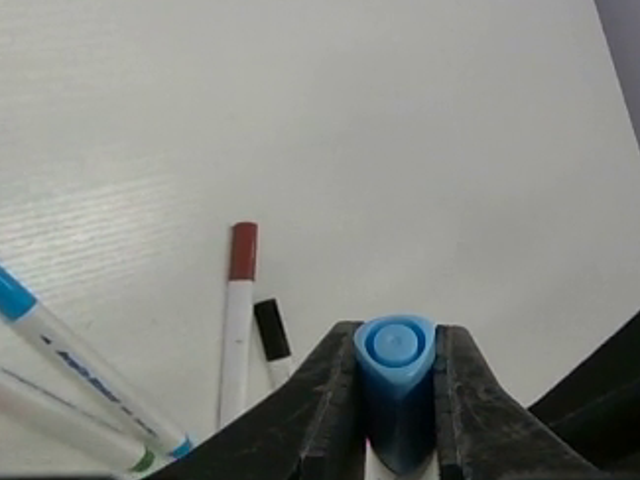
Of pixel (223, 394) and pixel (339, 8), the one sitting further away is pixel (339, 8).
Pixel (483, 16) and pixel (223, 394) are 34.7 centimeters apart.
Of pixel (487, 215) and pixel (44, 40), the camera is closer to pixel (44, 40).
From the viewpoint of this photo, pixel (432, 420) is 12.3 centimeters away.
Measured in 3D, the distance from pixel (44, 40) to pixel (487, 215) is 29.4 centimeters.
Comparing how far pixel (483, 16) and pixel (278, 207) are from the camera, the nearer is pixel (278, 207).
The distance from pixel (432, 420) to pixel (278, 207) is 29.7 centimeters.
